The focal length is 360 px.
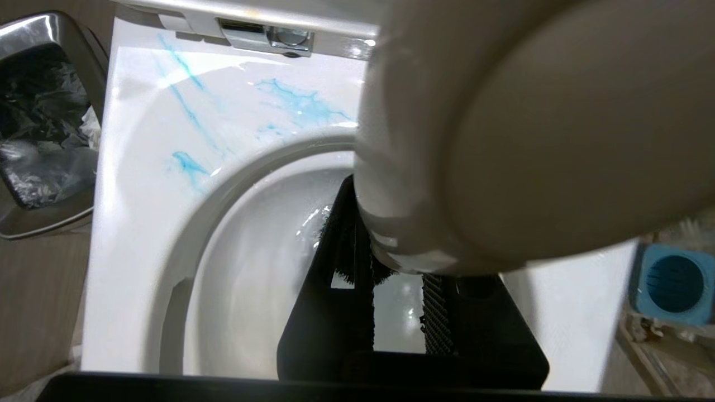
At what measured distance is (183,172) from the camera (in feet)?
0.857

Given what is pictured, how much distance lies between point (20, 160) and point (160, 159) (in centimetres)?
29.2

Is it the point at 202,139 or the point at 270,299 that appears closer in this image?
the point at 202,139

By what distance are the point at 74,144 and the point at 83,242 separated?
11.38 inches

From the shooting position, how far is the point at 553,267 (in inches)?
10.35

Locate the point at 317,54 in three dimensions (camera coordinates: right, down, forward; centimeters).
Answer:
(-2.9, -10.4, 26.0)

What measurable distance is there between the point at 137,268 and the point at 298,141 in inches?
5.81

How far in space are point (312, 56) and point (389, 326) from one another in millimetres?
302

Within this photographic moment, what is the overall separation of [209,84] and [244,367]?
0.284 metres

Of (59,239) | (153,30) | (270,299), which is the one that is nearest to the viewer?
(153,30)

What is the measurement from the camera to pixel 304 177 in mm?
340

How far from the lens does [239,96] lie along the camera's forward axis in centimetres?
26.1

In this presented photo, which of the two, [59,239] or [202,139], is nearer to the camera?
[202,139]

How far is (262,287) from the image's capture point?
0.389 meters

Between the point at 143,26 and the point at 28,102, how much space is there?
1.121 ft

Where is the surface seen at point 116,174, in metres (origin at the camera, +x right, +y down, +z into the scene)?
(-0.174, -0.018, 0.261)

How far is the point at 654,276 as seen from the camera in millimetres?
504

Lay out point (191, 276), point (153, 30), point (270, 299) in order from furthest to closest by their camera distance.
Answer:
point (270, 299)
point (191, 276)
point (153, 30)

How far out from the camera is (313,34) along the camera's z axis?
233 mm

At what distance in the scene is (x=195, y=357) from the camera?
12.89 inches

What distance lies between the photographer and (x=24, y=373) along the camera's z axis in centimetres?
59.8

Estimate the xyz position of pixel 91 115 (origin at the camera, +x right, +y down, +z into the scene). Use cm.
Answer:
(-38.1, -12.1, 51.8)

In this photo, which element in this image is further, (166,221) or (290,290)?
(290,290)
